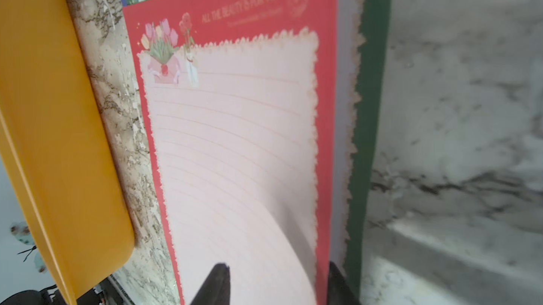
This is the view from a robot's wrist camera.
(1) distance from fingertips to the stationery paper at x=236, y=146, in inches?
Solution: about 2.3 in
